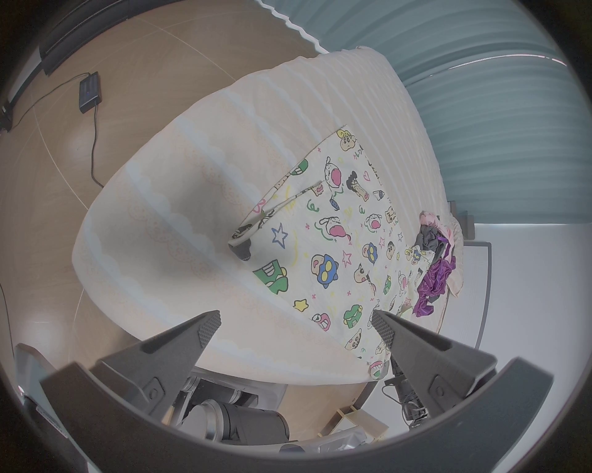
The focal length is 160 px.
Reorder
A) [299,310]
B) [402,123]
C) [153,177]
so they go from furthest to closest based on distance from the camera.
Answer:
[402,123], [299,310], [153,177]

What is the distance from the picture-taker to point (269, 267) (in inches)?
6.57

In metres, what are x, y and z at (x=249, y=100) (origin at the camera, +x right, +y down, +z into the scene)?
(-0.062, -0.183, 0.171)

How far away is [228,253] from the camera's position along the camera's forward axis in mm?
157

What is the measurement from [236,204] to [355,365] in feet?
1.317

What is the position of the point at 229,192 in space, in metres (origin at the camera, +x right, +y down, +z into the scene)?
(-0.071, -0.047, 0.160)

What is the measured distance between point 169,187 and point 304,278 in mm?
180

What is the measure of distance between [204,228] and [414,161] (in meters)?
0.723

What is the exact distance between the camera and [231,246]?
144 millimetres

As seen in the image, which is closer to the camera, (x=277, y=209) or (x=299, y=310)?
(x=277, y=209)

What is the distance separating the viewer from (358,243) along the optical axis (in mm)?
272

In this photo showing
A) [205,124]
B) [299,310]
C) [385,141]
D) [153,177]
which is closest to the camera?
[153,177]

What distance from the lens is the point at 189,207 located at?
0.452 ft

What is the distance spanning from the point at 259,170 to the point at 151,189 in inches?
4.63

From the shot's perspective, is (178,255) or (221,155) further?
(221,155)

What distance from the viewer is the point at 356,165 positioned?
279 millimetres

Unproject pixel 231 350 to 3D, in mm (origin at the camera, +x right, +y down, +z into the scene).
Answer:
(-74, 132, 153)

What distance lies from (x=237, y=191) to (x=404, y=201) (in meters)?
0.463

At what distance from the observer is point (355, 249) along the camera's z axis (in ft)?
0.849

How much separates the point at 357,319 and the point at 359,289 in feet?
0.199

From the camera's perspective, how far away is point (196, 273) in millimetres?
139

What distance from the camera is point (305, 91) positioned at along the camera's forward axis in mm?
220

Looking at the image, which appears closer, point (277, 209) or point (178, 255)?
point (178, 255)
